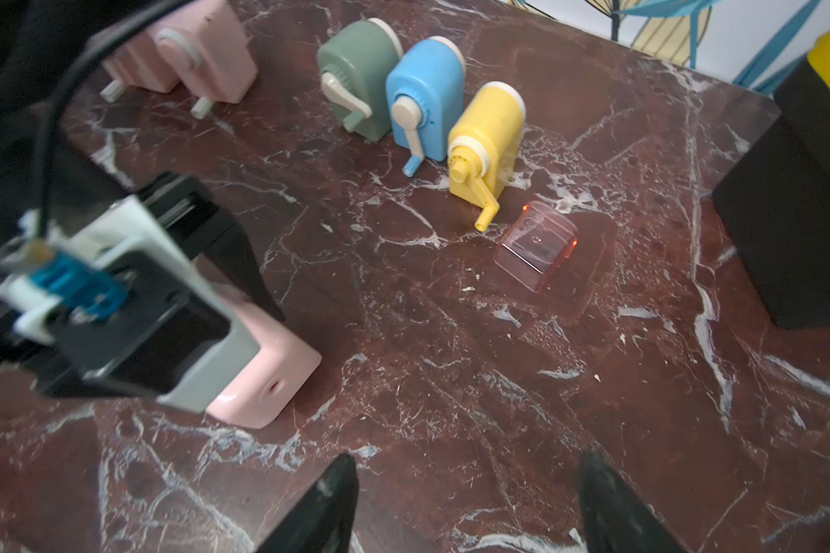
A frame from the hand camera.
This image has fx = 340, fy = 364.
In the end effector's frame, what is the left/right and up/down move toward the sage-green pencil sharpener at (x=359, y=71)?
3.8 inches to the left and 4.1 inches up
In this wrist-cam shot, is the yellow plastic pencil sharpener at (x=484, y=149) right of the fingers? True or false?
true
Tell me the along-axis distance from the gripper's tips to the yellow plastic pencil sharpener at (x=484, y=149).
8.5 inches
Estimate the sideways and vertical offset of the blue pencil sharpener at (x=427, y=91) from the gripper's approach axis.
1.4 inches to the left and 3.5 inches up
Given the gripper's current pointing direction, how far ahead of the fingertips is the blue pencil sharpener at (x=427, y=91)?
10.3 inches
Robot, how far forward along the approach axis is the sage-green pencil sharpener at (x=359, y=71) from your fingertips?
11.0 inches
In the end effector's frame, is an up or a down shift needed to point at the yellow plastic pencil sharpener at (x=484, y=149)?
up
